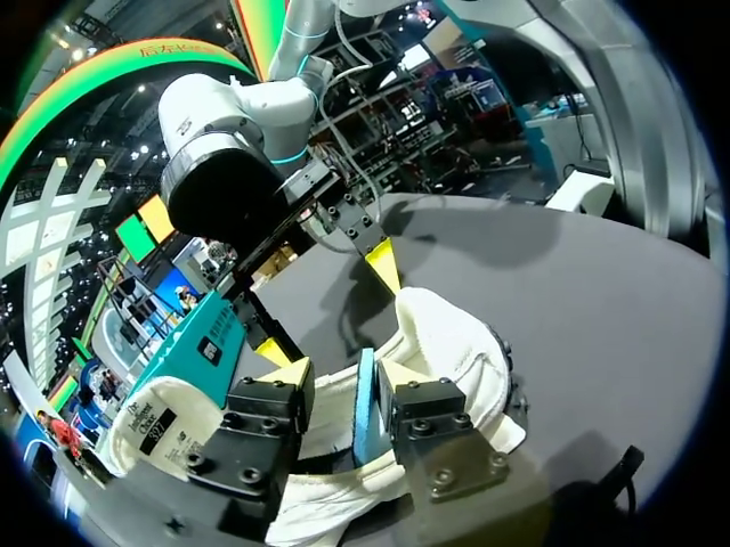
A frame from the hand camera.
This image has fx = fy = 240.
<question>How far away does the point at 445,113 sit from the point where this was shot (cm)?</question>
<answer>206.1 centimeters.</answer>
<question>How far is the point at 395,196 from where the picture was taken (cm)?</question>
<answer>77.6 centimeters.</answer>
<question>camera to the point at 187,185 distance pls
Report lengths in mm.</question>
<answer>101 millimeters.</answer>
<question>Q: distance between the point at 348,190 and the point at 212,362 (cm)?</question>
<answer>43.6 centimeters.</answer>
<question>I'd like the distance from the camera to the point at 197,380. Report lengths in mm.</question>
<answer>331 millimeters.</answer>
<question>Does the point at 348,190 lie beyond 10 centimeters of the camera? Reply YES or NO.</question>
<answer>YES.</answer>
